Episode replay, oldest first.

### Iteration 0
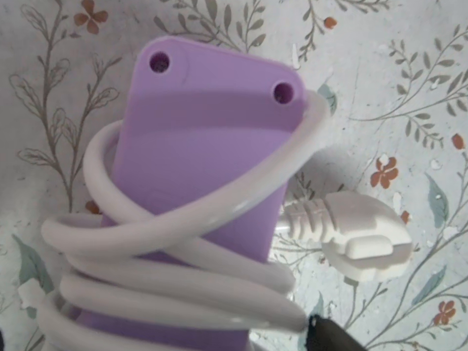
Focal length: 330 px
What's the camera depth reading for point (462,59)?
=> Around 18.1 centimeters.
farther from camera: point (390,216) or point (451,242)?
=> My answer is point (451,242).

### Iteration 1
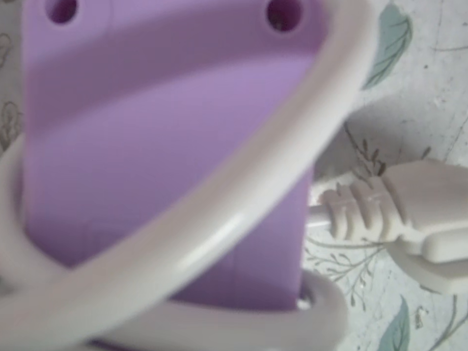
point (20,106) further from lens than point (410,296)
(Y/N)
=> N
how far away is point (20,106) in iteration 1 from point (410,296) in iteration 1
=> Straight line: 14.6 centimeters.
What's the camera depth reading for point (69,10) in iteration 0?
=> About 10.5 centimeters.

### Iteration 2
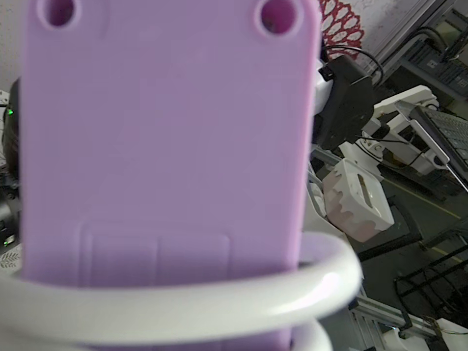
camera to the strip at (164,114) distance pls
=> I'd estimate 5.4 centimeters.
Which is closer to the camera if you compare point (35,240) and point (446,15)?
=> Point (35,240), I think.
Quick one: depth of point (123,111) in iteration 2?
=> 5.3 centimeters, roughly.

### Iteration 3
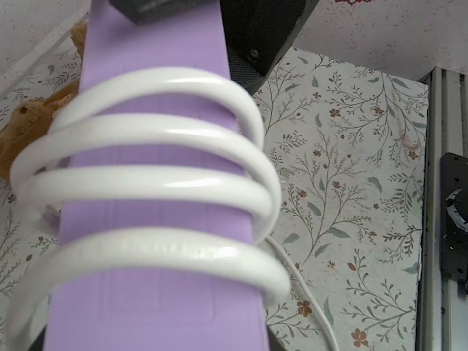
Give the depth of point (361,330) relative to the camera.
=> About 43.4 centimeters.

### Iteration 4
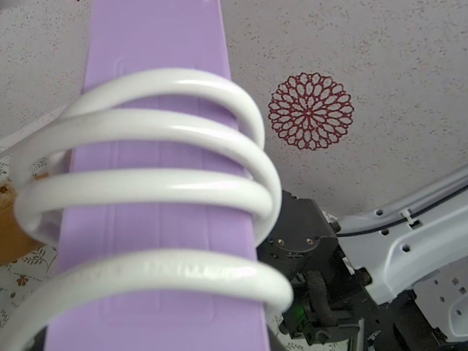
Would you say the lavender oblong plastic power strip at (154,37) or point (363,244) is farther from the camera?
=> Farther: point (363,244)
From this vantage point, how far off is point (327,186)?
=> It's 83.2 centimeters away.
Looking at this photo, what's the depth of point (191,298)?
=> Approximately 8.0 centimeters.
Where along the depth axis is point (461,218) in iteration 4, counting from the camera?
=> Depth: 31.5 centimeters.
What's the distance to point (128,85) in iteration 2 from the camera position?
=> Somewhere near 5.2 centimeters.
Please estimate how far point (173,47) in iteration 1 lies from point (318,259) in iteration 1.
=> It's about 9.1 centimeters.
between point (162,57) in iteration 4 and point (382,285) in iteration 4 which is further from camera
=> Point (382,285) in iteration 4 is further.
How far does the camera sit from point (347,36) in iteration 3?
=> 73.8 centimeters.
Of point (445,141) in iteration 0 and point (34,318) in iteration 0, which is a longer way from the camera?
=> Point (445,141) in iteration 0 is the farther one.
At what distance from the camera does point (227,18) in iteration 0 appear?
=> 13.0 centimeters, roughly.
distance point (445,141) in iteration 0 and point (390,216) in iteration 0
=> Close to 4.9 centimeters.
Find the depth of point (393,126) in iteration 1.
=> 11.8 centimeters or so.
